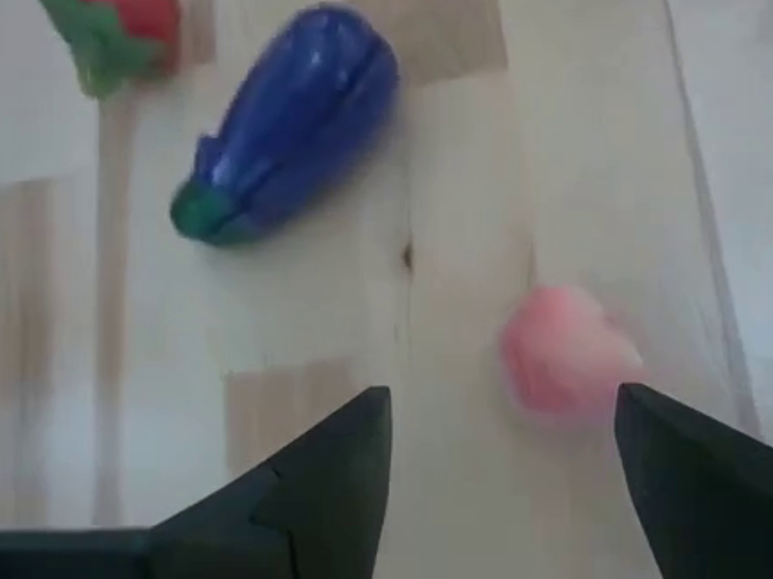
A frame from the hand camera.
Input: Distance from the end of the fingers to the purple eggplant, please. Tell me briefly.
Output: Something like 8.7cm.
